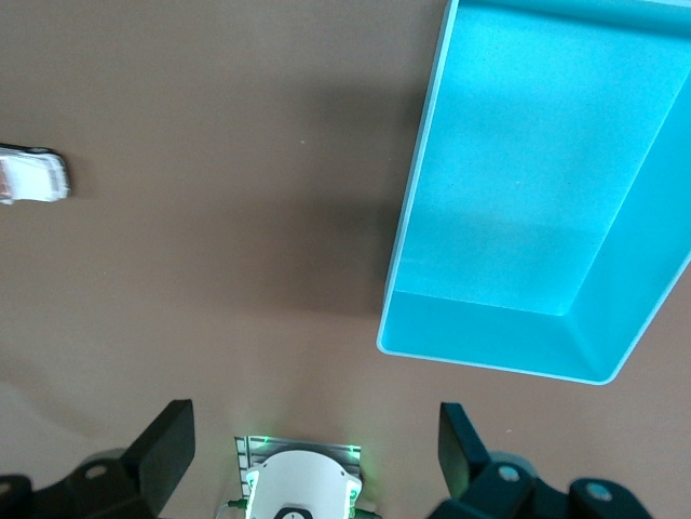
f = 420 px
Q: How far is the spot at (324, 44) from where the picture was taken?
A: Around 37.1 centimeters.
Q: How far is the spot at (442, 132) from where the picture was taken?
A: Around 40.2 centimeters.
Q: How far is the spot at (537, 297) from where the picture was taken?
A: Around 48.5 centimeters.
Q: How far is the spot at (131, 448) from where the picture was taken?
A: Around 11.6 centimeters.
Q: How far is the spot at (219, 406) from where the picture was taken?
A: Around 61.7 centimeters.
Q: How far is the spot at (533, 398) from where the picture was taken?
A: Around 57.0 centimeters.
